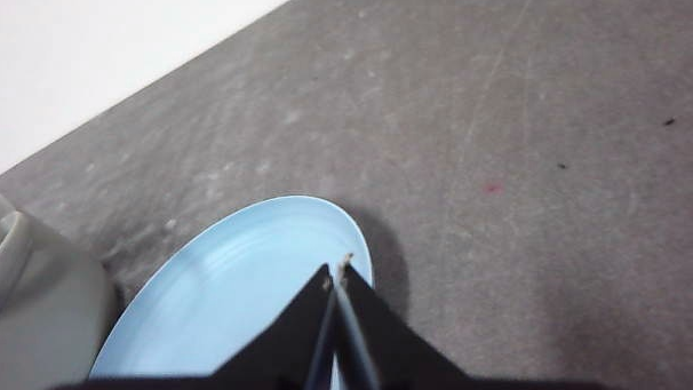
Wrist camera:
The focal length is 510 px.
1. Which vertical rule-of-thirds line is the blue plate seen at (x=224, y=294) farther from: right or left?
right
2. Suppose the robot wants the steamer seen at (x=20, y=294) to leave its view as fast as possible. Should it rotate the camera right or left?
right
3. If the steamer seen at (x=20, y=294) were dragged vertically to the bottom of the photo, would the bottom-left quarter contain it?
yes
